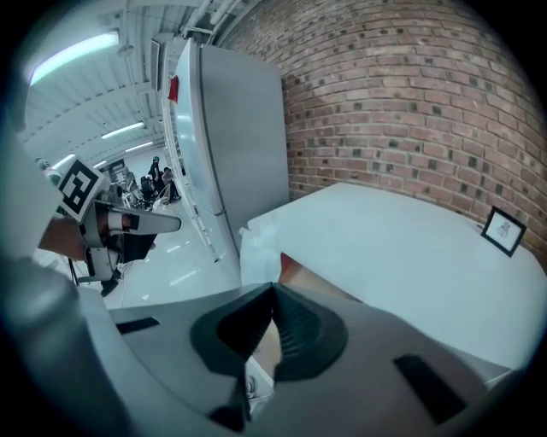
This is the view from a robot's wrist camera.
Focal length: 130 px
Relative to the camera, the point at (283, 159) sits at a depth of 78.4 cm.
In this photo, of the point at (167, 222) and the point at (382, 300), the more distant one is the point at (167, 222).
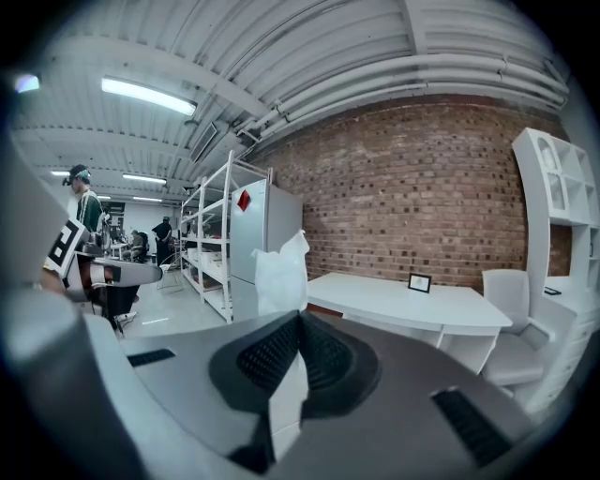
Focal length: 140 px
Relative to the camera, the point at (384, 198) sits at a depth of 108.1 cm.
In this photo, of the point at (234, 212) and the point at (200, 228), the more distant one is the point at (200, 228).
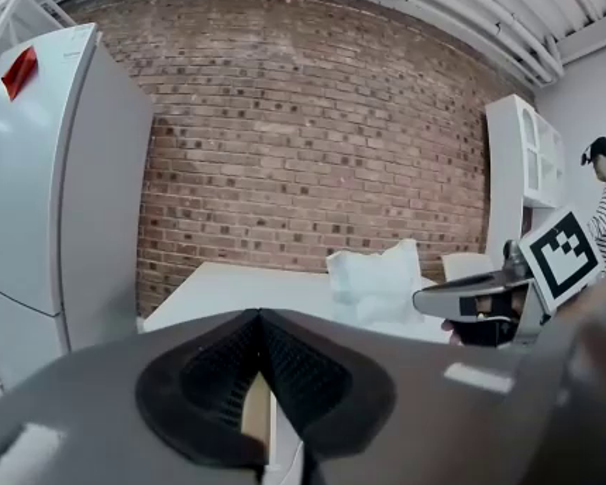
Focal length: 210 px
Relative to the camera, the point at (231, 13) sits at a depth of 77.9 cm.
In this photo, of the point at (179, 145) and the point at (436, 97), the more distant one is the point at (436, 97).
